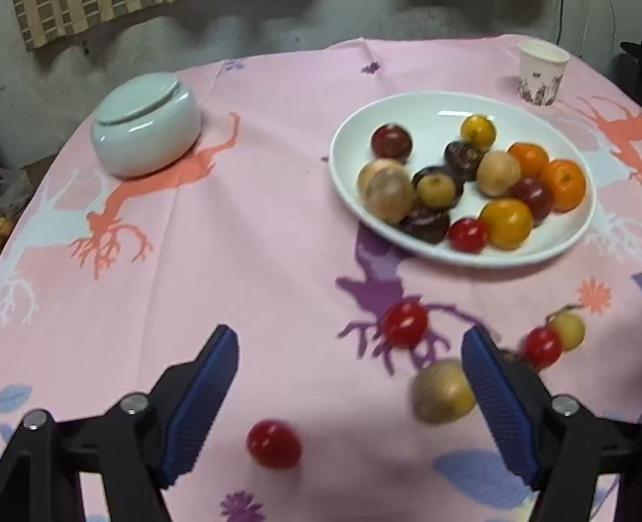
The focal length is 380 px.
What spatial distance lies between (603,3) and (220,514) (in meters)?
1.560

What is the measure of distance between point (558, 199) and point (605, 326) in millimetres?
118

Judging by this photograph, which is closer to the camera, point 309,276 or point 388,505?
point 388,505

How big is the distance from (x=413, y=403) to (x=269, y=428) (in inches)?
3.49

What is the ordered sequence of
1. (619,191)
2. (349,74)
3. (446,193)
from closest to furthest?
(446,193) < (619,191) < (349,74)

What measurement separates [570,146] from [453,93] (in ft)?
0.496

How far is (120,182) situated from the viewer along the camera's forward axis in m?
0.390

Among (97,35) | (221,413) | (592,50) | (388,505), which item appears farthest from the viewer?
(592,50)

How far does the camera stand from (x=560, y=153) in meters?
0.323

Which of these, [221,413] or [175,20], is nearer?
[221,413]

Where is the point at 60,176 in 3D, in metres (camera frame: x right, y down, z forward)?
(-0.345, -0.102, 0.397)

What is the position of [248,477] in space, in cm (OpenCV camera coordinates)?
(-4.6, 13.1, 19.7)

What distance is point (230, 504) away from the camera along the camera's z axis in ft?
0.609

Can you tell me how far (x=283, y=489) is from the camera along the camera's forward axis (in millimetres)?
192

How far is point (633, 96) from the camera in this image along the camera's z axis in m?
0.931

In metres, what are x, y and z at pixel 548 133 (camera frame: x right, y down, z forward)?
(0.248, -0.136, 0.337)

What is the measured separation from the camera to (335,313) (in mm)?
262

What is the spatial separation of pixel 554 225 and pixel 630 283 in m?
0.091

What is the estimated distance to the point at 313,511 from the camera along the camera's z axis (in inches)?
7.17

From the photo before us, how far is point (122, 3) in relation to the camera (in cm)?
72.5

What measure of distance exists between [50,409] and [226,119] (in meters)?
0.370

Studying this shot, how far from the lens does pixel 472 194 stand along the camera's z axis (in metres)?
0.318

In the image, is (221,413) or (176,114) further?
(176,114)
